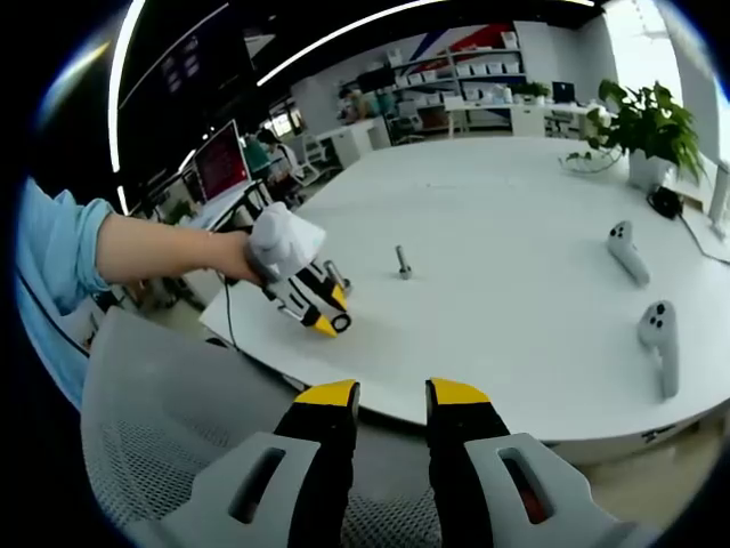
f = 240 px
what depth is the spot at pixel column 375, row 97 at ~357.6 centimeters
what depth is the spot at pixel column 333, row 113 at ~483.9 centimeters
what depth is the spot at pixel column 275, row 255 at ~22.1 centimeters
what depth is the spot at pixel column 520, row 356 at ~23.8 centimeters
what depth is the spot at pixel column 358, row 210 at ~66.6 centimeters
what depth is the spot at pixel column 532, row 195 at ~47.9 centimeters
